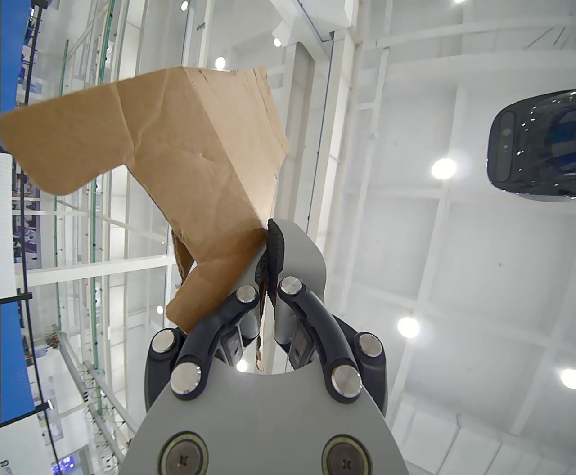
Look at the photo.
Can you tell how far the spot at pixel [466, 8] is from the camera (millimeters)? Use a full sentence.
Looking through the camera, the spot at pixel [466, 8] is about 2159 millimeters away.
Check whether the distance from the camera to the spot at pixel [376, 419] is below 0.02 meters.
no
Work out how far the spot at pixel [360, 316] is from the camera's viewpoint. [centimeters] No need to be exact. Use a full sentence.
The estimated depth of the spot at pixel [360, 316] from the camera is 343 centimeters.
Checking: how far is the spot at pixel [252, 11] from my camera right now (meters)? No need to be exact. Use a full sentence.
The estimated depth of the spot at pixel [252, 11] from the camera is 3.18 meters.
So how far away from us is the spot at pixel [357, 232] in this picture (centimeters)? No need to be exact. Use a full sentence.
Looking through the camera, the spot at pixel [357, 232] is about 320 centimeters away.
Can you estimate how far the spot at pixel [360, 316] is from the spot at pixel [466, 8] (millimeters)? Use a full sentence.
The segment joining the spot at pixel [466, 8] and the spot at pixel [360, 316] has a length of 4272 millimeters.
